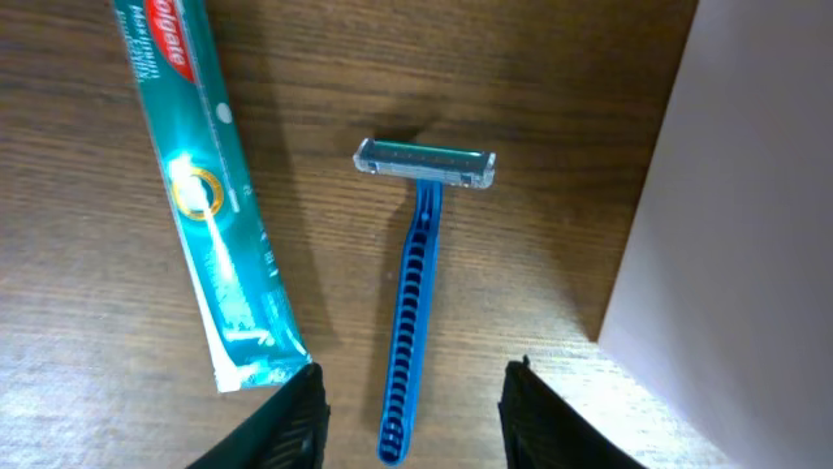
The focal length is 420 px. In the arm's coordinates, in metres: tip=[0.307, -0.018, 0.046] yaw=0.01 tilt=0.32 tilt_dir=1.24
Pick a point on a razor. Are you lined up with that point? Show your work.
Razor: pixel (415, 287)
Going straight down, the gripper lands at: (398, 310)
Offset right in the image ~ 0.006 m
Offset up in the image ~ 0.008 m
Image right, in the arm's axes = (cos(yaw), sin(yaw)) = (cos(0.01), sin(0.01)) = (1.000, 0.010)
Image up, in the arm's axes = (-sin(yaw), cos(yaw)) = (-0.010, 1.000)
Move = offset right * image right + offset up * image up = 0.006 * (1.000, 0.010) + 0.008 * (-0.010, 1.000) = (0.006, 0.008) m
Target = tip + move = (0.307, -0.018) + (0.006, 0.008) = (0.313, -0.010) m
Length of the move = sqrt(0.006**2 + 0.008**2) = 0.010 m
Lined up (within 0.02 m)? 0.010 < 0.02, so yes
